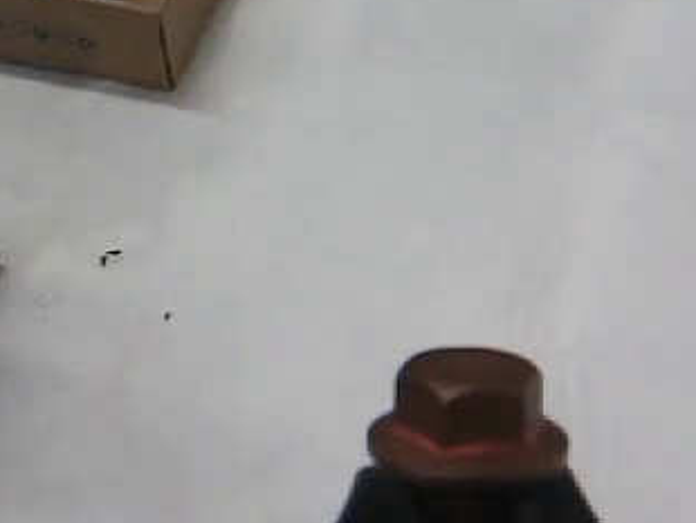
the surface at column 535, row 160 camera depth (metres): 0.520
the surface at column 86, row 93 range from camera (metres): 0.545
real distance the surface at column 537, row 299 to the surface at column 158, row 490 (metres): 0.175
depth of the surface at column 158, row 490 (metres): 0.427
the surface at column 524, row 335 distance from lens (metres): 0.464
